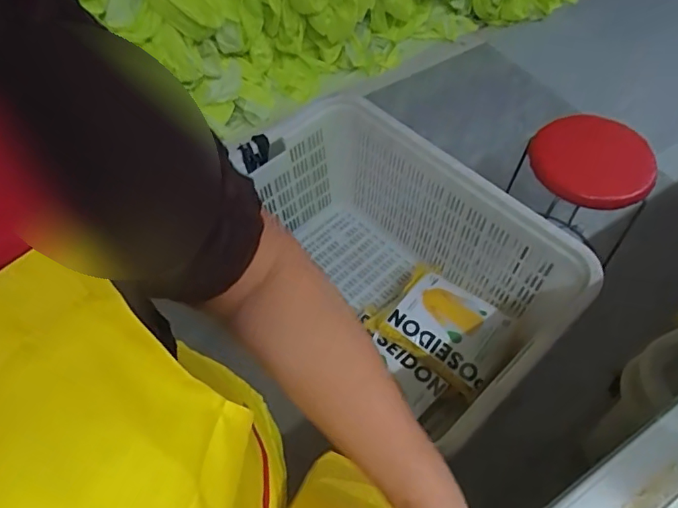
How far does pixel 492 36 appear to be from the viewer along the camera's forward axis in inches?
79.86

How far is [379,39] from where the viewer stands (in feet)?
6.093

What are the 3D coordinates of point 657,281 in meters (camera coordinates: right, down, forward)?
(0.861, 0.074, 1.391)

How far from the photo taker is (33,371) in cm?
17.3

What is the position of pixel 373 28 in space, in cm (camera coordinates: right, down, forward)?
(12.4, -80.7, 184.5)

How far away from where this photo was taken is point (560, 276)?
1136 mm

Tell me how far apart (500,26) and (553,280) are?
4.303ft

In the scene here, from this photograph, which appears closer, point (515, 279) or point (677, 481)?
point (677, 481)

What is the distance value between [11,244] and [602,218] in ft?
5.261

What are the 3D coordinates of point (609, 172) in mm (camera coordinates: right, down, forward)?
(623, -187, 1187)

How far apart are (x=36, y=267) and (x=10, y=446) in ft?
0.189

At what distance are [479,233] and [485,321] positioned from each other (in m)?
0.213

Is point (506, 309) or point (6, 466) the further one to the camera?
point (506, 309)

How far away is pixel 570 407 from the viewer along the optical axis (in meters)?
1.378

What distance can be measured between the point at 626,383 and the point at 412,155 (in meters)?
0.669

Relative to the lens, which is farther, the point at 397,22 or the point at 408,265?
the point at 397,22

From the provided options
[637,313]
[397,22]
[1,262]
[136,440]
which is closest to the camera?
[1,262]

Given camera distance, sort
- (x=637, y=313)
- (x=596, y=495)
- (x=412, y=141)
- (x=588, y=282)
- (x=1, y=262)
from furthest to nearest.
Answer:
(x=637, y=313), (x=412, y=141), (x=588, y=282), (x=596, y=495), (x=1, y=262)

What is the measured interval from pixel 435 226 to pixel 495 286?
218 mm

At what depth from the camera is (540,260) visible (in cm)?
116.6

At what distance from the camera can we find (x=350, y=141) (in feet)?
4.494

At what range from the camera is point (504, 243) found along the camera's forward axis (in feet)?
3.986

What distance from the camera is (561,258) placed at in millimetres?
1110
